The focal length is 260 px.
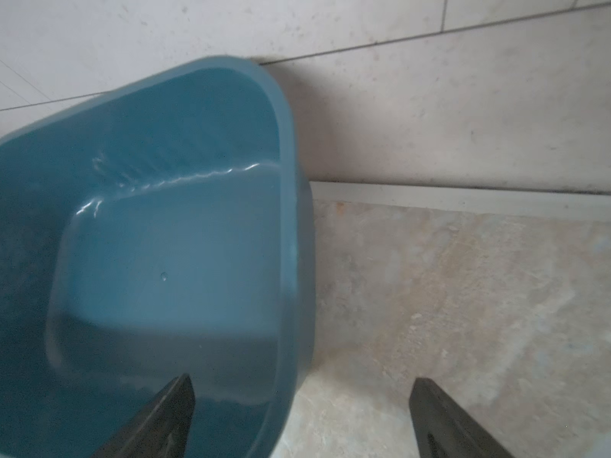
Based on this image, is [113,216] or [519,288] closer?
[519,288]

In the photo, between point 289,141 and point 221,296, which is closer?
point 289,141

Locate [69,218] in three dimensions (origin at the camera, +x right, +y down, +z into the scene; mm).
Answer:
(-214, -9, 230)

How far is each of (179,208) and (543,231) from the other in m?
0.224

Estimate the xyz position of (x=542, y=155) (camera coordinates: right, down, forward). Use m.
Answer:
(0.115, -0.033, 0.127)

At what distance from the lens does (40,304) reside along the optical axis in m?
0.211

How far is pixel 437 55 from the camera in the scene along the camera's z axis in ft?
0.335

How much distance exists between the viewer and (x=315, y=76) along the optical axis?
12.5 centimetres

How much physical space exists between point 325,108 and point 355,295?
0.098 m

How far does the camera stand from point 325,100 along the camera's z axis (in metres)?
0.135

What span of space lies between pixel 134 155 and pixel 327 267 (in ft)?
0.510

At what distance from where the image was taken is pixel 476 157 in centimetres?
13.9

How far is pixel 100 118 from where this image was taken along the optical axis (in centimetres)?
15.3

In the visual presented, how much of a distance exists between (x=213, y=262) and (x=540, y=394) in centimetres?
18.1

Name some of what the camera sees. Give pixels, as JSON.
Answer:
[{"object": "bin wall", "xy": [298, 239]}]

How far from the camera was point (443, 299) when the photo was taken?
0.131m

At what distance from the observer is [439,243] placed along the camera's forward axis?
141mm

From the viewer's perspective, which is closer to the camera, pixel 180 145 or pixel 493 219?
pixel 493 219
